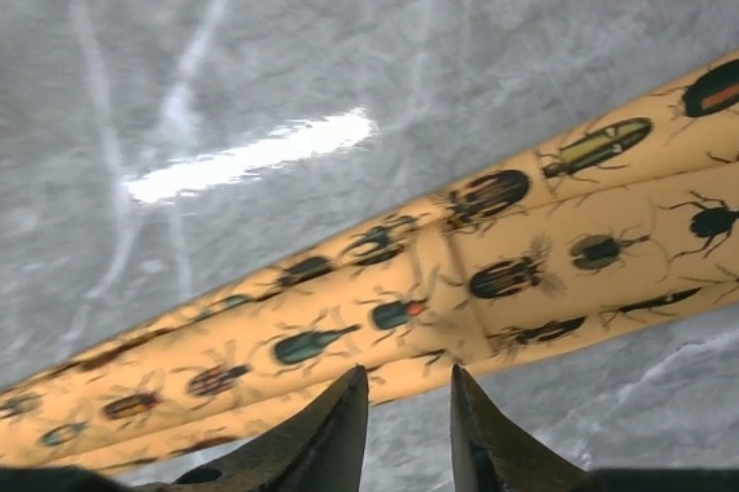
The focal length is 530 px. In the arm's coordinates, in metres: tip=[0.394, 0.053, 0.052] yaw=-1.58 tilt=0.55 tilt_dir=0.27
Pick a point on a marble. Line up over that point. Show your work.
Marble: pixel (419, 91)
Spot straight below the gripper: (422, 347)
Error right in the image ≈ -0.003 m
Error up in the image ≈ 0.078 m
Image right, in the arm's axes = (cos(yaw), sin(yaw)) = (cos(-1.58), sin(-1.58)) = (-0.009, -1.000)
Image up, in the arm's axes = (-sin(yaw), cos(yaw)) = (1.000, -0.009)
Move = error right × image right + error up × image up = -0.003 × (-0.009, -1.000) + 0.078 × (1.000, -0.009) = (0.078, 0.002) m
Target = tip + move = (0.394, 0.053) + (0.078, 0.002) = (0.472, 0.055) m
Length of the move = √(0.078² + 0.002²) = 0.078 m
Lined up before moving (within 0.02 m)? 0.078 ≥ 0.02, so no
